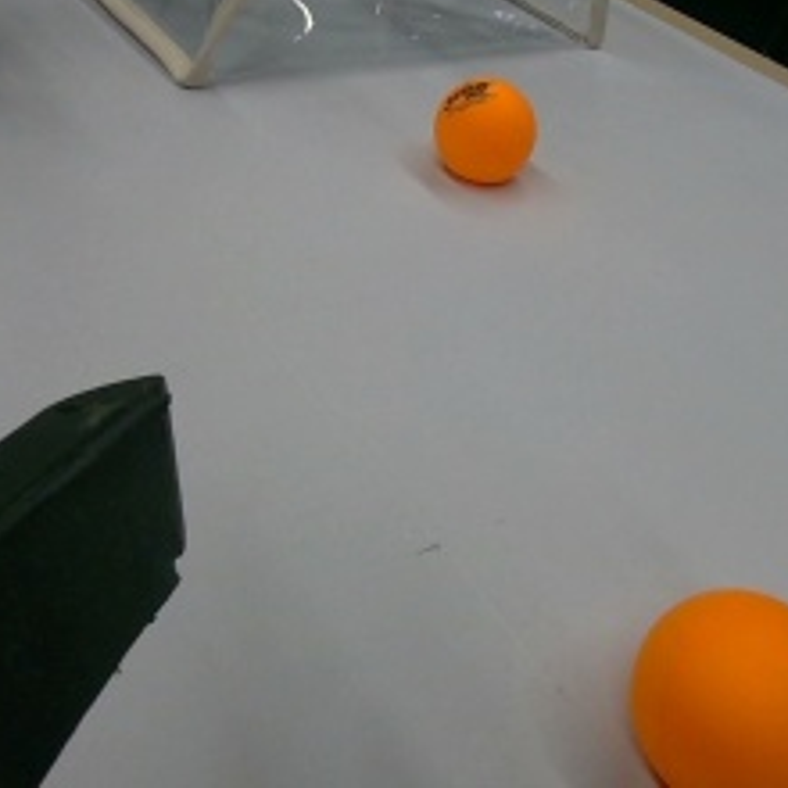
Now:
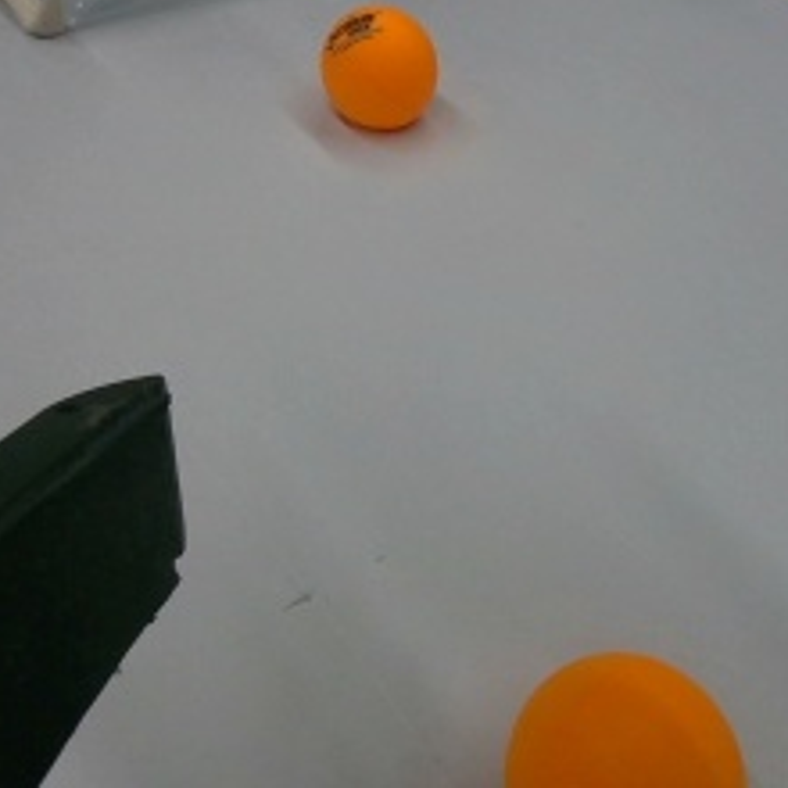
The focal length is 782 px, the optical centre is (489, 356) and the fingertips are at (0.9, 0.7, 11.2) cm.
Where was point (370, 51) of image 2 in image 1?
[483, 114]
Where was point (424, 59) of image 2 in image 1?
[526, 125]
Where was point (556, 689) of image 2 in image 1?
[681, 614]
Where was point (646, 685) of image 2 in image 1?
[766, 612]
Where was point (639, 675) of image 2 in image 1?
[758, 607]
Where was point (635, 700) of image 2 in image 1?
[758, 621]
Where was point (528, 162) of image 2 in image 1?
[610, 221]
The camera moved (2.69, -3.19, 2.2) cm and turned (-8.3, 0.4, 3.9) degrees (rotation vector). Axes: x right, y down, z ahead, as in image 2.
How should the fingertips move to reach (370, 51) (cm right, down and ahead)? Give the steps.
Match in image 1: (483, 114)
Lens distortion: small
Corrected for the turn = (483, 114) rotated by (8.3, -0.4, -3.9) degrees = (456, -16)
Shift in x = 456 - 370 = 86 px
Pixels from centre = 456 - 489 = -33 px
Depth = (focal length × move right - pixels from centre × move ahead) / shift = (782 × 2.69 - (-33) × 2.2) / 86 = (2103.58 - (-72.6)) / 86 = 2176.18 / 86 = 25.3 cm
Right of the camera = (x - centre x) × depth / focal length = (370 - 489) × 25.3 / 782 = -3.9 cm
Down from the camera = (y - centre y) × depth / focal length = (51 - 356) × 25.3 / 782 = -9.9 cm
Offset = (right, down, depth) - fingertips = (-3.9, -9.9, 25.3) - (0.9, 0.7, 11.2) = (-4.8, -10.6, 14.1) cm
Between the fingers? no
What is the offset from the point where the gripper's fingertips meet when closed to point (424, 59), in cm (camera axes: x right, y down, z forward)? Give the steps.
Match in image 1: (526, 125)
Lens distortion: small
Corrected for the turn = (526, 125) rotated by (8.3, -0.4, -3.9) degrees = (502, -6)
Shift in x = 502 - 424 = 78 px
Pixels from centre = 502 - 489 = 13 px
Depth = (focal length × move right - pixels from centre × move ahead) / shift = (782 × 2.69 - 13 × 2.2) / 78 = (2103.58 - 28.6) / 78 = 2074.98 / 78 = 26.6 cm
Right of the camera = (x - centre x) × depth / focal length = (424 - 489) × 26.6 / 782 = -2.2 cm
Down from the camera = (y - centre y) × depth / focal length = (59 - 356) × 26.6 / 782 = -10.1 cm
Offset = (right, down, depth) - fingertips = (-2.2, -10.1, 26.6) - (0.9, 0.7, 11.2) = (-3.1, -10.8, 15.4) cm
Between the fingers? no
